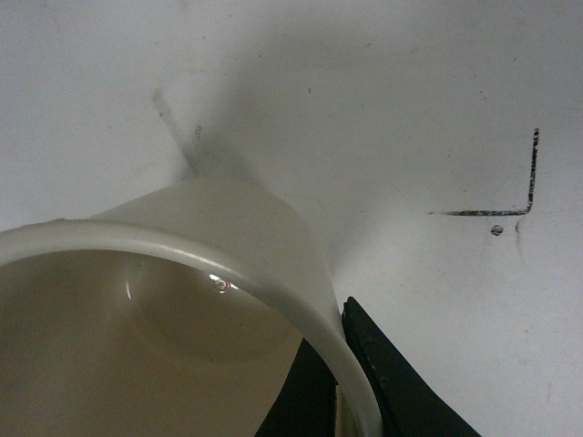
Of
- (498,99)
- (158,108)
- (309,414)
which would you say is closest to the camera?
(309,414)

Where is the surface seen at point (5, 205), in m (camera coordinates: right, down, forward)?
(-0.156, -0.010, 0.197)

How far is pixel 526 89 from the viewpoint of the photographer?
151mm

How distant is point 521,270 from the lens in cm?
16.2

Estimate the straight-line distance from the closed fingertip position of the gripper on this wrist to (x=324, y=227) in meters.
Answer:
0.074

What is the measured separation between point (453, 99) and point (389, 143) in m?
0.032

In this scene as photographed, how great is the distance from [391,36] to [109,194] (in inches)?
6.07

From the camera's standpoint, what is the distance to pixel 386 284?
0.172 meters

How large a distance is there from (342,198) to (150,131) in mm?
99

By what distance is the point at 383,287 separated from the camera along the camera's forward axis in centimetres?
17.2

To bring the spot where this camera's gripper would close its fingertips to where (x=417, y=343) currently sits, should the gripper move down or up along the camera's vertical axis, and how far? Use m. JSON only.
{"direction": "down", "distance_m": 0.036}

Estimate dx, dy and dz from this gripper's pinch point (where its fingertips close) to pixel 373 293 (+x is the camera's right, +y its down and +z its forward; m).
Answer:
(0.031, 0.011, 0.073)

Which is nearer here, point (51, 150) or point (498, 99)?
point (498, 99)

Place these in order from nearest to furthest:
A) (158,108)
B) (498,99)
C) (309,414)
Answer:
1. (309,414)
2. (498,99)
3. (158,108)

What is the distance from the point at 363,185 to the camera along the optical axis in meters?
0.166

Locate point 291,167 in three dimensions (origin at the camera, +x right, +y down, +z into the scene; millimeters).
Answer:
(0, -26, 169)

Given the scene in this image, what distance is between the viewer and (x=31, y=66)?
181 millimetres

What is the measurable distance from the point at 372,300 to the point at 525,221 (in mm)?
76

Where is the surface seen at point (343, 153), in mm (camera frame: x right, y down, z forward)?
(24, -32, 165)

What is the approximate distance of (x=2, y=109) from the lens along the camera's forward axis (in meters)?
0.188

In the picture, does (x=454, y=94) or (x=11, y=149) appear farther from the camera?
(x=11, y=149)

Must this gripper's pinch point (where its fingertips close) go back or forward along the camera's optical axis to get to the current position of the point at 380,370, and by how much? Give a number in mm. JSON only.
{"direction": "back", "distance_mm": 30}

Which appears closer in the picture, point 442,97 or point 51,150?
point 442,97

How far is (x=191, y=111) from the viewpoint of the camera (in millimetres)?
172

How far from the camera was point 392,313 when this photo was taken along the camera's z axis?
6.84 inches

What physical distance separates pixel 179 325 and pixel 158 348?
1.3 cm

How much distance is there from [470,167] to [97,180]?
18.0cm
